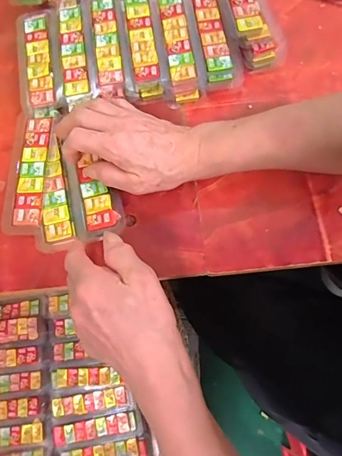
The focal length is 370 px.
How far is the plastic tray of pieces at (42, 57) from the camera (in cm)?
41.4
